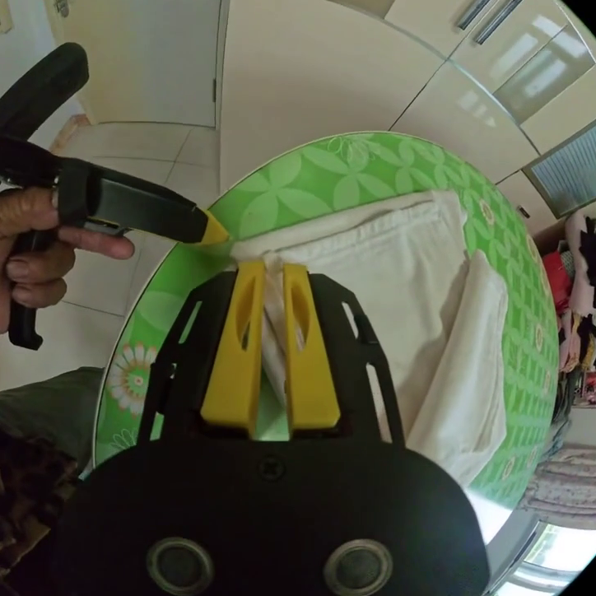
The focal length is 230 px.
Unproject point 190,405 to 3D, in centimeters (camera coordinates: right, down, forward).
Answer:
(-3.1, 3.2, 5.9)

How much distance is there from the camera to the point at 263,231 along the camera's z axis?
19.7cm

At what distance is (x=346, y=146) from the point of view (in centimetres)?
25.2

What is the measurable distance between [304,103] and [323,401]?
62.8 centimetres

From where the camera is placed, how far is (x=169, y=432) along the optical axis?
0.168 feet

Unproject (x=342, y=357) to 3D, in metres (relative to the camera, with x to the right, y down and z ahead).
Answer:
(0.016, 0.020, 0.077)

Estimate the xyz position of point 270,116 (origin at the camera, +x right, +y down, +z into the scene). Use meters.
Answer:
(-0.061, -0.469, 0.484)

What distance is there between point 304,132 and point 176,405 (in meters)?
0.674

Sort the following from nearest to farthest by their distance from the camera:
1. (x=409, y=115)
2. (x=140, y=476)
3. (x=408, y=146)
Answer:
(x=140, y=476) → (x=408, y=146) → (x=409, y=115)

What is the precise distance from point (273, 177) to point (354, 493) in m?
0.242

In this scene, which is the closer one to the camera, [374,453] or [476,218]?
[374,453]

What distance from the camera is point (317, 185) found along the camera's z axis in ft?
0.741

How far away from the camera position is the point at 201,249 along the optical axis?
181 millimetres

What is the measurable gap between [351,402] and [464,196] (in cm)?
42.7

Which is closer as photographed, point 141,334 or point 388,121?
point 141,334

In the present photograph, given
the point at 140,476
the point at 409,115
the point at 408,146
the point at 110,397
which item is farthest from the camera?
the point at 409,115

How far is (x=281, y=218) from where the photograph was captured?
0.208 meters

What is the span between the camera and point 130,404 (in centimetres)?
14.5

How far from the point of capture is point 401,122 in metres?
0.449

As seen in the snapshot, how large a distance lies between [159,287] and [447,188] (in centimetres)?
41.7

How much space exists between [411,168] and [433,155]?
0.311 ft

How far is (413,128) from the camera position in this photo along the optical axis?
45.8 cm

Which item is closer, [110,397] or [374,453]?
[374,453]
